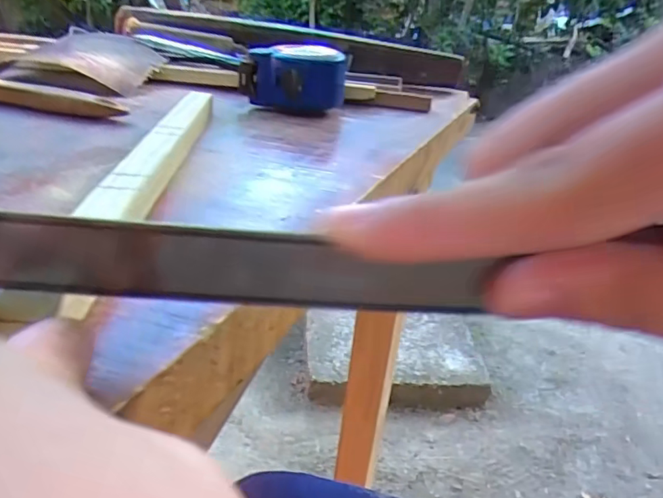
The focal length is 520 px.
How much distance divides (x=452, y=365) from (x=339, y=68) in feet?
4.04

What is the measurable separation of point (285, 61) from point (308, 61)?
0.02 metres

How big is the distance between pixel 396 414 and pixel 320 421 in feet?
0.65

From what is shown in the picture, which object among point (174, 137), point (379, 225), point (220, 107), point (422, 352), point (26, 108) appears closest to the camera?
point (379, 225)

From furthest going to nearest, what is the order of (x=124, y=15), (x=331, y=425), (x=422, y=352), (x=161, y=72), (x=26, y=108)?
(x=422, y=352) > (x=331, y=425) > (x=124, y=15) > (x=161, y=72) > (x=26, y=108)

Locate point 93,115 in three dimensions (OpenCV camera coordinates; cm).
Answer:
(-13.9, -7.8, 30.4)

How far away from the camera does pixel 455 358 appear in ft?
4.87

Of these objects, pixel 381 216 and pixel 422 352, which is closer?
pixel 381 216

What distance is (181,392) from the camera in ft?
0.43

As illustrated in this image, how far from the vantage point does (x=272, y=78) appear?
1.181 ft

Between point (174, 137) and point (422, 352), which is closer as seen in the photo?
point (174, 137)

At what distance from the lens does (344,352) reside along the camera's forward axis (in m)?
1.45

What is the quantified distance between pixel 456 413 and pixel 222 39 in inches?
45.30

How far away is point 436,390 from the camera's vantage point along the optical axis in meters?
1.40

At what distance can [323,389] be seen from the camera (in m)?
1.36

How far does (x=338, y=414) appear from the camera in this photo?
1.36 metres

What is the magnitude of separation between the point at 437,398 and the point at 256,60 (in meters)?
1.20

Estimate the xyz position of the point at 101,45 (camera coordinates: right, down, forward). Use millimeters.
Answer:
(-180, -159, 409)

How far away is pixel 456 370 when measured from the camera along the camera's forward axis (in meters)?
1.44

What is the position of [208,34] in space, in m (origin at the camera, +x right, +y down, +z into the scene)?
(-0.123, -0.214, 0.520)

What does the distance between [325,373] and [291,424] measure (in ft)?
0.50

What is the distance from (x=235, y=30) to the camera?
0.52 metres
